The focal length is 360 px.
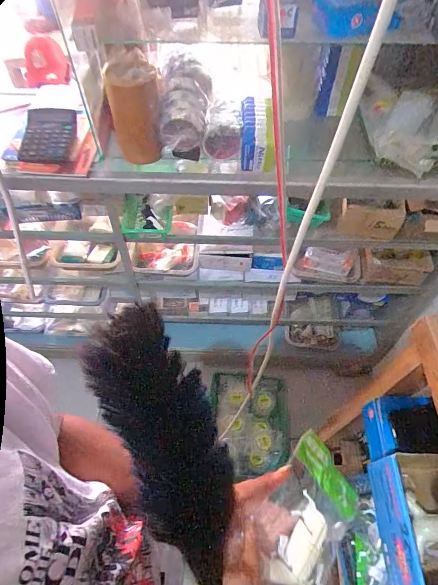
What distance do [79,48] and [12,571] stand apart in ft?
2.56

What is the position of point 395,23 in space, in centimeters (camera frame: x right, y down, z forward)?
(32.1, -48.9, 66.0)

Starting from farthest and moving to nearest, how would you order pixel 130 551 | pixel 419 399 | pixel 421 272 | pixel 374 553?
pixel 421 272 > pixel 374 553 > pixel 419 399 > pixel 130 551

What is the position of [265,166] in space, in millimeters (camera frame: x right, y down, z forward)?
(107, -289, 835)

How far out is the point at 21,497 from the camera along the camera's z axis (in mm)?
280

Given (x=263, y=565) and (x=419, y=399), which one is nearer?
(x=263, y=565)

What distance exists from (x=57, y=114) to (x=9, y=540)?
0.88 meters

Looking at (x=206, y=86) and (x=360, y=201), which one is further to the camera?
(x=360, y=201)

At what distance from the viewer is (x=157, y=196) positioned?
0.99m

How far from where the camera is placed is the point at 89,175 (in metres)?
0.85

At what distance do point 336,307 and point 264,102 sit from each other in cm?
86.4

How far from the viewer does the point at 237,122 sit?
32.50 inches

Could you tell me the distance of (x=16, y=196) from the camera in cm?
98.9

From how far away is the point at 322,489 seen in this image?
44.4 centimetres

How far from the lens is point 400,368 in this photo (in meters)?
0.57

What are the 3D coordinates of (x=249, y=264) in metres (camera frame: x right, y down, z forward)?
(0.102, -0.094, 1.221)

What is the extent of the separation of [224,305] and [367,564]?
3.390 ft

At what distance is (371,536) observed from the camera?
2.464ft

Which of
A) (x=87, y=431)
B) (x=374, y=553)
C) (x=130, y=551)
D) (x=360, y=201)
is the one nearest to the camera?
(x=130, y=551)

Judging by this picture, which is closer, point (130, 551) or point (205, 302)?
point (130, 551)

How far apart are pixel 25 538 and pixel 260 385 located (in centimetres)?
93.5

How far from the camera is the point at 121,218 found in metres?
1.04

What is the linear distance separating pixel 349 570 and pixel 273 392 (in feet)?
1.58
